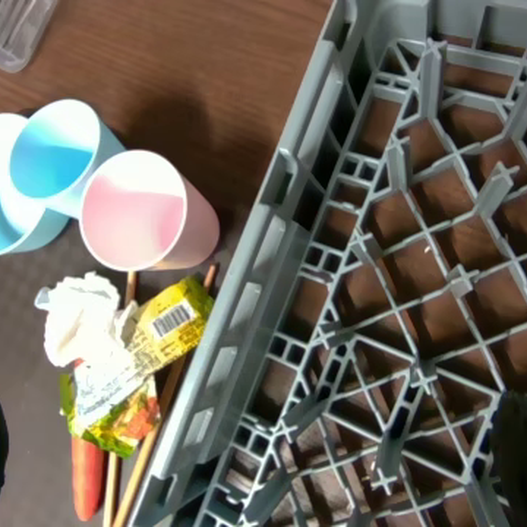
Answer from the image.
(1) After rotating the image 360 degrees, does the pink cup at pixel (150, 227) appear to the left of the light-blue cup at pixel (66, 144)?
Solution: no
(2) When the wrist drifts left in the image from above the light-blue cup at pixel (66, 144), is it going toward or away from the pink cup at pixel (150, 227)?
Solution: away from
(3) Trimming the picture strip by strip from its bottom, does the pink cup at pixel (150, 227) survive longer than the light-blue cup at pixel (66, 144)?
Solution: no
